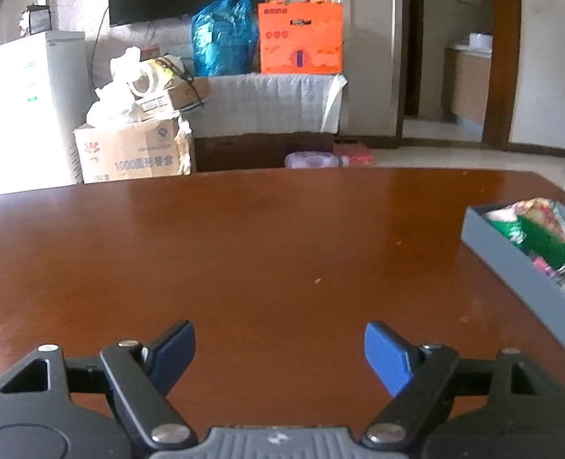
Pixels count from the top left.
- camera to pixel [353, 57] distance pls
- 7 feet
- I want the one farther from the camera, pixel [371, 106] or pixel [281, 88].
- pixel [371, 106]
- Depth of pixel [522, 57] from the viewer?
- 7 feet
